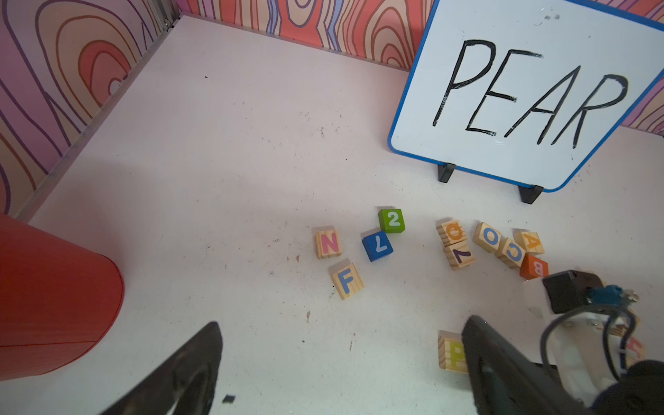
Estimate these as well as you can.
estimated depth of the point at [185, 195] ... 29.9 cm
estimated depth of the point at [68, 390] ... 20.6 cm
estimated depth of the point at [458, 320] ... 28.8 cm
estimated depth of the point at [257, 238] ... 29.1 cm
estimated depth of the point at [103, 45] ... 37.4 cm
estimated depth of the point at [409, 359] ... 26.1 cm
